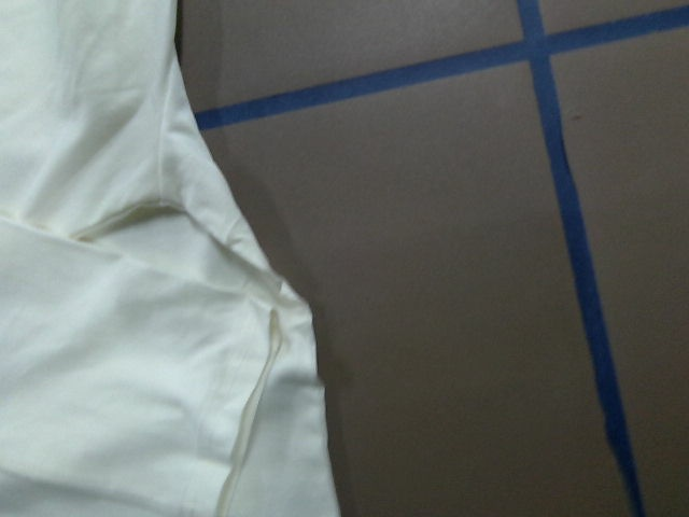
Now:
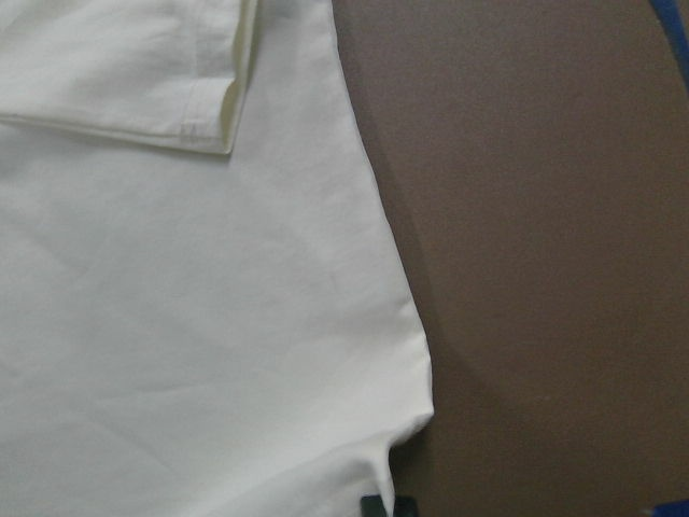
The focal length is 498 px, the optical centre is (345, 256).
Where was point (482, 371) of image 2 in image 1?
out of view
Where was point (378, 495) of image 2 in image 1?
out of view
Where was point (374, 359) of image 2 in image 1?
out of view
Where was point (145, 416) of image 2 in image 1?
out of view
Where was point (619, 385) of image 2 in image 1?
out of view
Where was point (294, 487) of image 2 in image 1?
out of view
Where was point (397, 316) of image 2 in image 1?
out of view
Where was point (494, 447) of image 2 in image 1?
out of view
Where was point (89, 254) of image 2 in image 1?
out of view
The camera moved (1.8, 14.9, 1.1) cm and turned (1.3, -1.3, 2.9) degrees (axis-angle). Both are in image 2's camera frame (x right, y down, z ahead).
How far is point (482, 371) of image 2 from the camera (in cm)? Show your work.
In image 1: out of view, so can't triangulate
Estimated depth ~ 20.9 cm
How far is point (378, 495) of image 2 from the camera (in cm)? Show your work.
In image 1: out of view, so can't triangulate
Estimated depth ~ 18.2 cm
